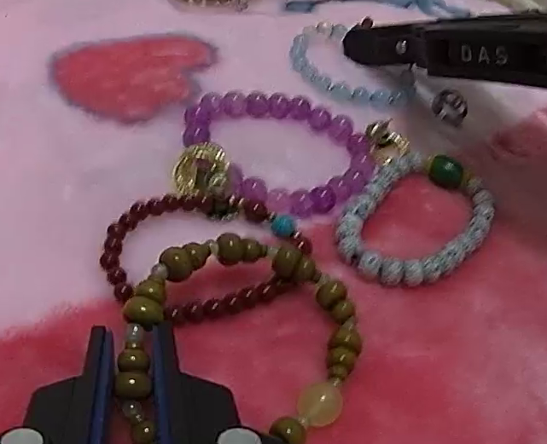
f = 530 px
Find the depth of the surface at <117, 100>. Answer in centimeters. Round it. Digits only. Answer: 19
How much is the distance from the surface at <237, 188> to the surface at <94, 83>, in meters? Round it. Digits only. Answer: 0.08
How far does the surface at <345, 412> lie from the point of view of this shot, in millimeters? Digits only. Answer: 129
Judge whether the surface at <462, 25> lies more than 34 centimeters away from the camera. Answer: No.
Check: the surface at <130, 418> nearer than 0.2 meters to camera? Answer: Yes.
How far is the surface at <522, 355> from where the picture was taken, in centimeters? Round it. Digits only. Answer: 15
